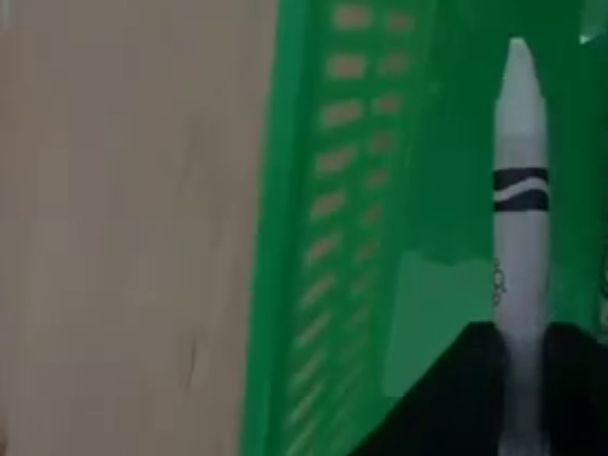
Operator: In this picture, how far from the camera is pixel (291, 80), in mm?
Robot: 90 millimetres, roughly.
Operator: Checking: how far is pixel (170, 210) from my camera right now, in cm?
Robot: The camera is 16.5 centimetres from pixel (170, 210).
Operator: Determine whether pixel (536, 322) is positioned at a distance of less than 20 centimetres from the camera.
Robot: Yes.
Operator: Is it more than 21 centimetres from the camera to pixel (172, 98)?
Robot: No.
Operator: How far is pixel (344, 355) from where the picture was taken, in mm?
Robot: 140 millimetres.
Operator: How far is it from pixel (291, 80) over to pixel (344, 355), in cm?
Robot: Around 6.6 centimetres.
